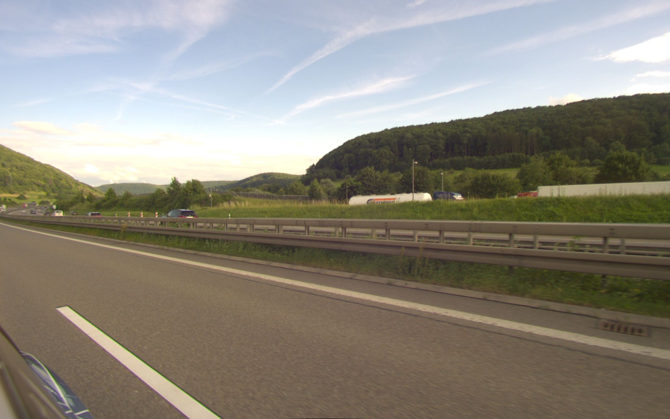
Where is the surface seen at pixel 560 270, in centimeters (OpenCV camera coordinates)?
(389, 102, 588)

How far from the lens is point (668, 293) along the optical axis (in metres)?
4.93

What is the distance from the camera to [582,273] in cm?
567

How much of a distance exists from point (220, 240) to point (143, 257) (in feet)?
8.51

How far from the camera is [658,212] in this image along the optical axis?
19.8 m

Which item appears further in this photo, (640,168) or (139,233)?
(640,168)

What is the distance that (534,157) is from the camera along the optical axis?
56.3m

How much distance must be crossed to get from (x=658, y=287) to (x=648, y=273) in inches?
22.6

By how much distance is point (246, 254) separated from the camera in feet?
35.6

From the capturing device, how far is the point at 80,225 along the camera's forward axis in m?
25.0

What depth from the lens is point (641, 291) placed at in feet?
16.8

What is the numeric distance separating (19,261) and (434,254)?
12.3m

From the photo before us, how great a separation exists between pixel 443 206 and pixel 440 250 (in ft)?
78.1

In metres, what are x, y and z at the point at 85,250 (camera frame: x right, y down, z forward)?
(-9.72, 1.65, 13.83)

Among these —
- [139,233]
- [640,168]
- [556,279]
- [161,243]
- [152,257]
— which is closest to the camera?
[556,279]

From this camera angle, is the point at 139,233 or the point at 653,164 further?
the point at 653,164

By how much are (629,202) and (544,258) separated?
21.9 m

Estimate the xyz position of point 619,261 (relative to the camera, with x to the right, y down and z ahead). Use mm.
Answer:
(4188, 751, 5038)

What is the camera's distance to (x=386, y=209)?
32800 mm

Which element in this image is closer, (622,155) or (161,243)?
(161,243)

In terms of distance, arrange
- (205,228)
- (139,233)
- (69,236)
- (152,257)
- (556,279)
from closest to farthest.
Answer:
1. (556,279)
2. (152,257)
3. (205,228)
4. (139,233)
5. (69,236)

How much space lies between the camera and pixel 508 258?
5949 millimetres

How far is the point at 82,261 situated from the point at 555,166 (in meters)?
68.1
